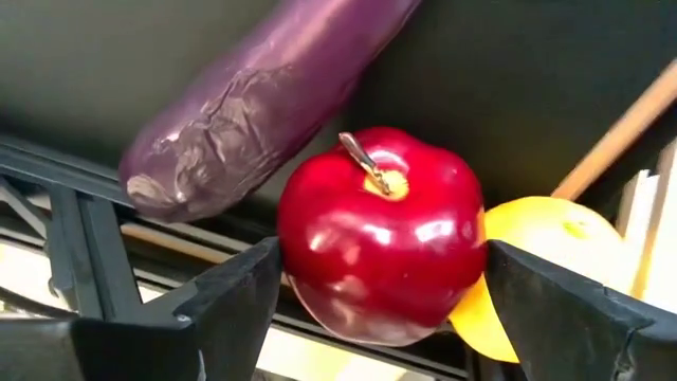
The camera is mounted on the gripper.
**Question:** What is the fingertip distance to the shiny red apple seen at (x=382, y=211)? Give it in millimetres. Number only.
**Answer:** 24

